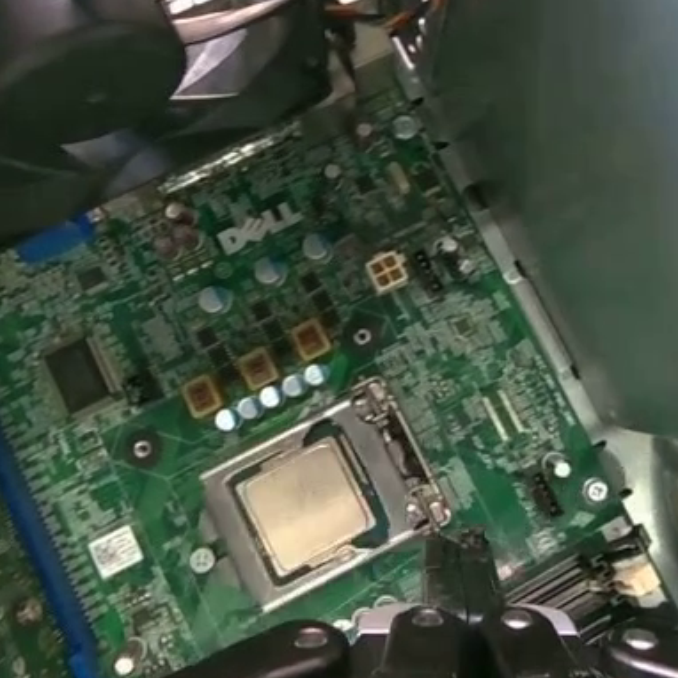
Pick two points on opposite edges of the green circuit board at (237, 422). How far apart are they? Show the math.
True span ≈ 16.0 cm
Edge pixels: (44, 519), (507, 287)
Span in the image = √((507 - 44)² + (519 - 287)²) = 518 px
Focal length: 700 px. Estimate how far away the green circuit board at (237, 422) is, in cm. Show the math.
Distance from the camera = focal length × true span / span in the image = 700 × 16.0 / 518 = 21.6 cm
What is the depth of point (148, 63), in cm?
12.9
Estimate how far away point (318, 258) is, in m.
0.221
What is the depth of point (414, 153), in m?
0.235
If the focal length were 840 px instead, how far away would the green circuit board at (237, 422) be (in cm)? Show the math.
Distance from the camera = focal length × true span / span in the image = 840 × 16.0 / 518 = 25.9 cm
